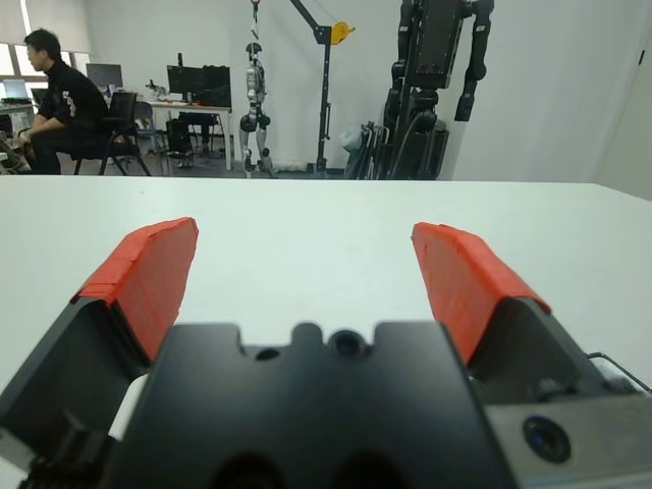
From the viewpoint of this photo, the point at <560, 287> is 12.2in away.
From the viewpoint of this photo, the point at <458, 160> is 97.5in away.
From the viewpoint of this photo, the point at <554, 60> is 83.7in away.
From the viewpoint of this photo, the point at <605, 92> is 85.5in away.
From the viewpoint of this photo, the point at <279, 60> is 107.1in away.
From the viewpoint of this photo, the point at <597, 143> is 91.6in away.
